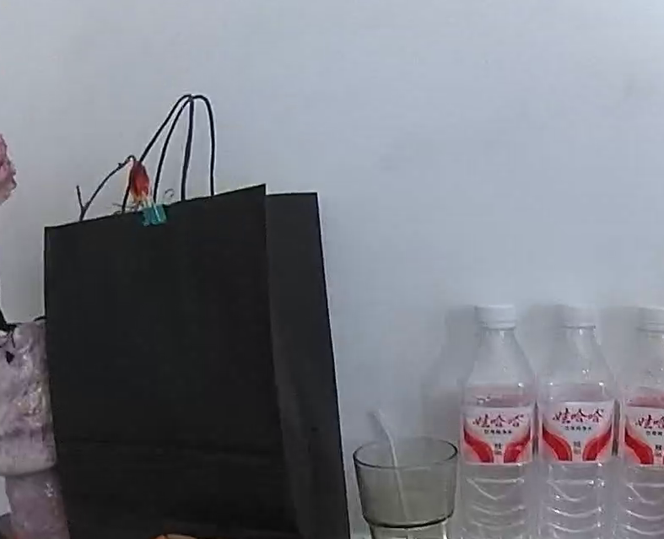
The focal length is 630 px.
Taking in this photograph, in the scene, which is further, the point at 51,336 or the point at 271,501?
the point at 51,336

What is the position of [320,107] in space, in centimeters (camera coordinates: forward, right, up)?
(55.8, -1.4, 14.8)

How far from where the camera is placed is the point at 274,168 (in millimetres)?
574

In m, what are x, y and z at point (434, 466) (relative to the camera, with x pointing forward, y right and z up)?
(0.469, 0.079, -0.154)

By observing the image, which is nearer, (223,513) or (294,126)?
(223,513)

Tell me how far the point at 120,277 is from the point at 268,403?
178 millimetres

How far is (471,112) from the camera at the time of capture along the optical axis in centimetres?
51.2

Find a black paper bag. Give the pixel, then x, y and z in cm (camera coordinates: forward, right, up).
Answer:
(197, 373), at (48.2, -10.6, -7.7)

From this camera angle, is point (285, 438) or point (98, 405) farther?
point (98, 405)

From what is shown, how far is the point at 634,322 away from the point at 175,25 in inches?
20.62

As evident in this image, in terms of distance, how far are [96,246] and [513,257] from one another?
14.02 inches

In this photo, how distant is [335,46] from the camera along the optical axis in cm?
55.2

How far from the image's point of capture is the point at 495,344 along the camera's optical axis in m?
0.48

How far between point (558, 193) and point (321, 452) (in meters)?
0.29

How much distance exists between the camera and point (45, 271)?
0.55 meters

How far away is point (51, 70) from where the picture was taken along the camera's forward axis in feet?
2.20

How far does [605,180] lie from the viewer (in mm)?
475

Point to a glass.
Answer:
(406, 491)

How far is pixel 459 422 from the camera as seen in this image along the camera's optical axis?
475 millimetres
